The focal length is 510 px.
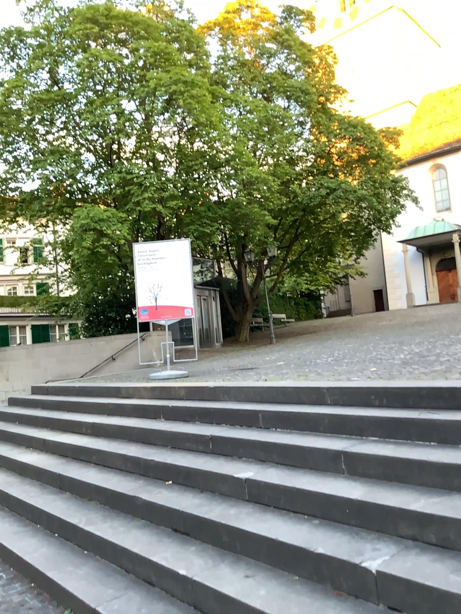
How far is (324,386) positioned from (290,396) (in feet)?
1.14

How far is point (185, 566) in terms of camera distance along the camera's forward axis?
269 cm

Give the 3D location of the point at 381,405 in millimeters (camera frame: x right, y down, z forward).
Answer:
(1034, 714, 3459)

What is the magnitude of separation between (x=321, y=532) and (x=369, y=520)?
0.25 m

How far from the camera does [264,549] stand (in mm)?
2627

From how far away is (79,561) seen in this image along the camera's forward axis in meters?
3.29

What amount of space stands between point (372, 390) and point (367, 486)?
3.23 feet

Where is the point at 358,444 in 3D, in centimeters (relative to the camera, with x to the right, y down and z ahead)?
(79, 89, 315)

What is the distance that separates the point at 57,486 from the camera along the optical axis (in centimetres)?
440

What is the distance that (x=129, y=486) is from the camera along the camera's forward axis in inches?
153

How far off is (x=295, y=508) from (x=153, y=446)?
182 cm

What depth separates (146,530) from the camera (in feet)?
10.8

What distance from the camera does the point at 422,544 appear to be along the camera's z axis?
2289 mm

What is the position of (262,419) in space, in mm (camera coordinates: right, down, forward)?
(255, 943, 4020)

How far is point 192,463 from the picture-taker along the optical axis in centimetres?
375

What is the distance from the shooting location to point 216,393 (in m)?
4.73
